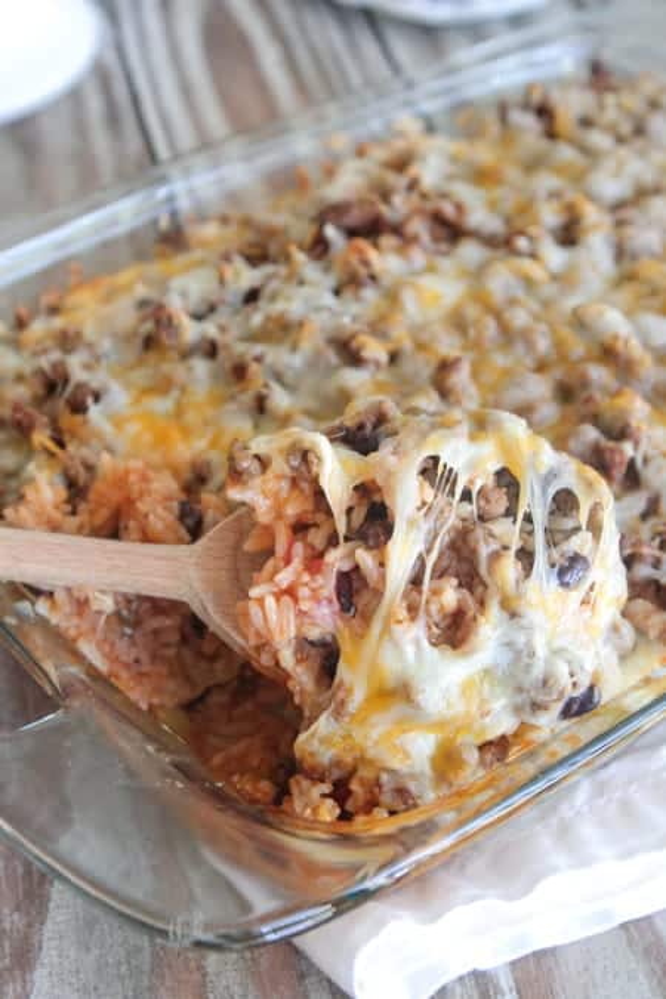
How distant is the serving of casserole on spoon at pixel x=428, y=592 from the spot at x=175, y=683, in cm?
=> 7.8
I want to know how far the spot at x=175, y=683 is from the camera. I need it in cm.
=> 44.5
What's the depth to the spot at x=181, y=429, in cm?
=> 46.5
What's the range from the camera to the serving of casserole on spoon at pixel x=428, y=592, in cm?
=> 39.8
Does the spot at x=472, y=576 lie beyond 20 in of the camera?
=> no
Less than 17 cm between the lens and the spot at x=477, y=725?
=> no
